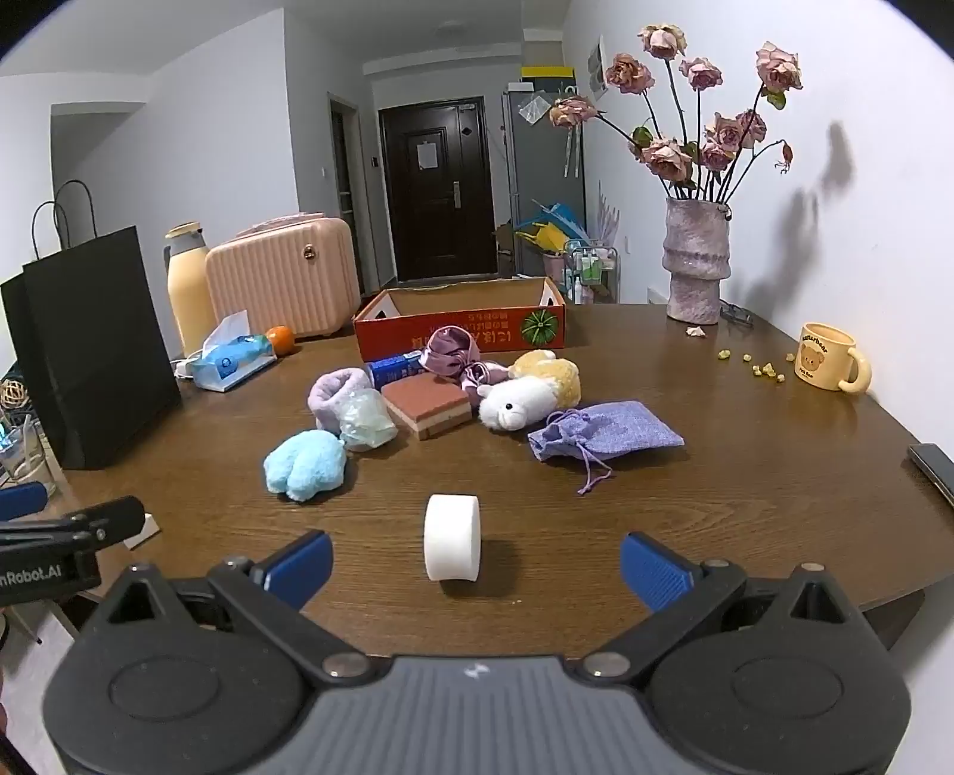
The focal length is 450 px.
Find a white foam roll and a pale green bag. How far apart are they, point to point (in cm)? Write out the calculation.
White foam roll: at (452, 537), depth ~ 28.0 cm
Pale green bag: at (367, 421), depth ~ 45.1 cm
Difference across the image ~ 12.6 cm
Depth difference = 45.1 - 28.0 = 17.1 cm
Straight-line distance = sqrt(difference across the image**2 + depth difference**2) = sqrt(12.6**2 + 17.1**2) = 21.2 cm
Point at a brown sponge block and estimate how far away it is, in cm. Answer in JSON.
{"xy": [427, 406], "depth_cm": 48.5}
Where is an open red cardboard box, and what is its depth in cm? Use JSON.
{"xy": [397, 336], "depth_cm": 68.6}
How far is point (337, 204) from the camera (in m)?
3.353
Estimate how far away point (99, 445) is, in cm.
49.6
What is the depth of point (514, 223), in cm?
312.3
